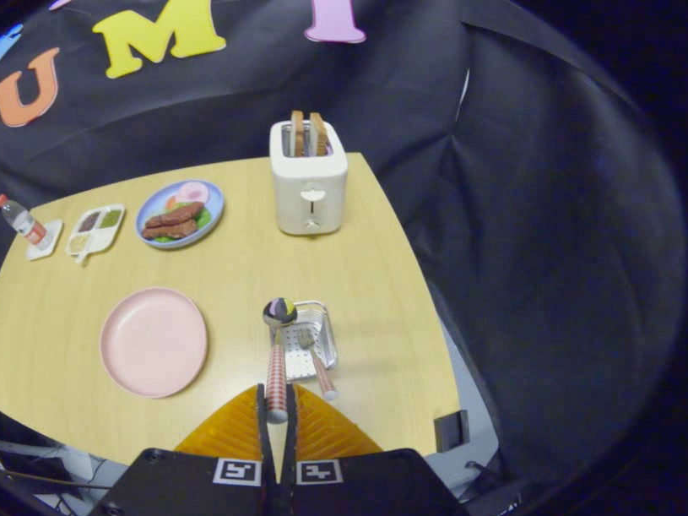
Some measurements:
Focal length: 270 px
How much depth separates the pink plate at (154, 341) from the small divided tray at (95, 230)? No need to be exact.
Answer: 94 millimeters
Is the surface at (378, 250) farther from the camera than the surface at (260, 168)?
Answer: nope
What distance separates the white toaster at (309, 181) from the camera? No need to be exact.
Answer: 397 millimeters
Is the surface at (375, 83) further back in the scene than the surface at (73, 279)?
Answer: yep
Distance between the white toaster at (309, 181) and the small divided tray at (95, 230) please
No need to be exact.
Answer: 517 millimeters
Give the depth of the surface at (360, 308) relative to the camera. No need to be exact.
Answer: 428 millimeters
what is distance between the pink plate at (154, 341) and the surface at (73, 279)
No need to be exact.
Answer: 305 millimeters
